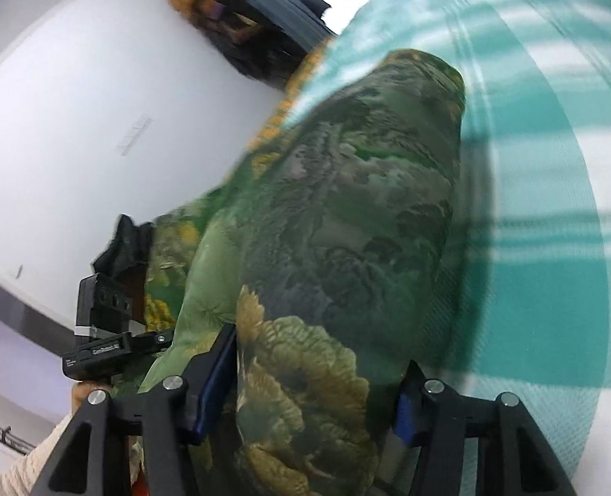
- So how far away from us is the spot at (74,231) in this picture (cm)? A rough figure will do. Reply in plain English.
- Along the camera's viewing axis, the spot at (74,231) is 125 cm out.
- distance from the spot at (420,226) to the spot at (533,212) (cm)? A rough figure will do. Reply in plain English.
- The real-world distance between the spot at (420,226) and the spot at (533,212) is approximately 12 cm.
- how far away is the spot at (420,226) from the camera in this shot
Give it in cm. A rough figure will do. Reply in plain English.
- From the viewpoint of this photo, the spot at (420,226) is 9 cm away.
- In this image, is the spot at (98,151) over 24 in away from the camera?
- yes
